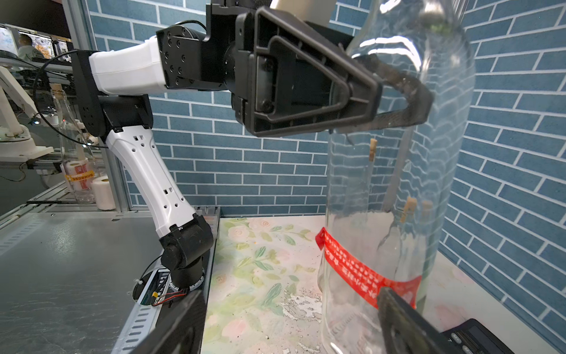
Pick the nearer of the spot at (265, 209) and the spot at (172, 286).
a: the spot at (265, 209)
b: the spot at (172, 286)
b
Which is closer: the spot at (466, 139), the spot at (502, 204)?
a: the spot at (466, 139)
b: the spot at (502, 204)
b
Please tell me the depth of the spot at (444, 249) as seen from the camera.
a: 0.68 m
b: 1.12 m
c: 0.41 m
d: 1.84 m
a
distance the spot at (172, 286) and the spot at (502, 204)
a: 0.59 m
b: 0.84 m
b
